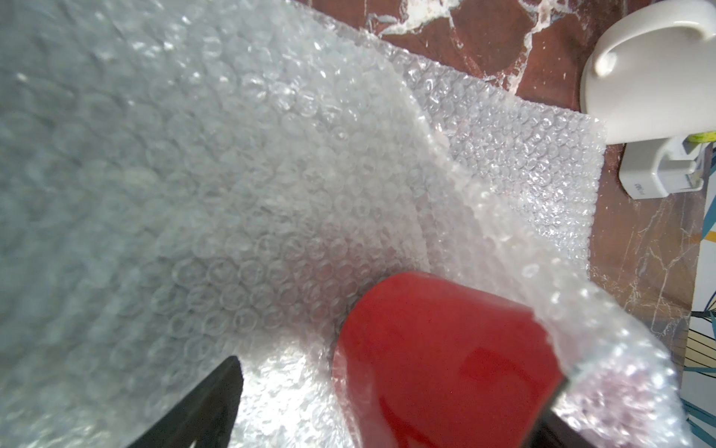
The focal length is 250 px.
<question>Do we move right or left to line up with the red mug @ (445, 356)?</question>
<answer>right</answer>
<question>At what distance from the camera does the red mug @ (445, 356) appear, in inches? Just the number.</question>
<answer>3</answer>
